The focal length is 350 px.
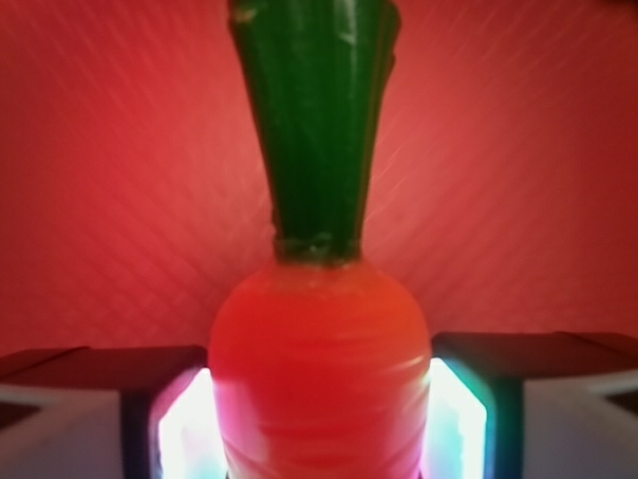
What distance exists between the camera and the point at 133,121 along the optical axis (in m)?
0.118

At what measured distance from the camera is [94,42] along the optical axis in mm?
114

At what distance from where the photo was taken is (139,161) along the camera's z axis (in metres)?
0.119

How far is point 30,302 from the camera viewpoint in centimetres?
11.8

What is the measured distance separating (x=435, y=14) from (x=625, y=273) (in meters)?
0.134

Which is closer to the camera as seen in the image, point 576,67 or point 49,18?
point 49,18

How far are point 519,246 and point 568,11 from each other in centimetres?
9.9

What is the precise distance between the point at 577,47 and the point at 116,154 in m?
0.184

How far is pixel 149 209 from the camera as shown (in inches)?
4.76

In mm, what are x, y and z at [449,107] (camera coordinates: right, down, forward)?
(49, -49, 130)

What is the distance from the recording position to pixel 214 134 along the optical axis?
12.1 centimetres

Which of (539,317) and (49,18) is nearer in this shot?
(49,18)

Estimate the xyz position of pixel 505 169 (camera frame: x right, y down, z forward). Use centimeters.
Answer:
(7.2, -2.7, 13.4)

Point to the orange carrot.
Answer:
[318,354]

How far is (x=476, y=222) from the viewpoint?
13.4 centimetres

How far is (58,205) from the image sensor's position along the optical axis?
117 mm
